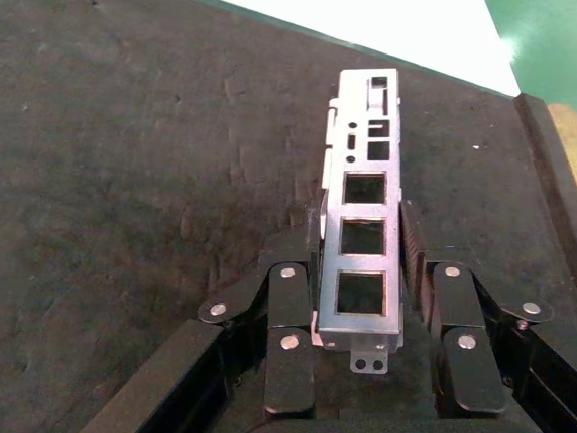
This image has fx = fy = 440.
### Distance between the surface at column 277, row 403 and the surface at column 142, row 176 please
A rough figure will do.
111 mm

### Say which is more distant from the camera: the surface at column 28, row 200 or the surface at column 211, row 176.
The surface at column 211, row 176

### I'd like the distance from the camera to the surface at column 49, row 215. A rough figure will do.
151 mm

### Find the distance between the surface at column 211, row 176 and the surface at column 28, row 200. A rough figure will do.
61 mm

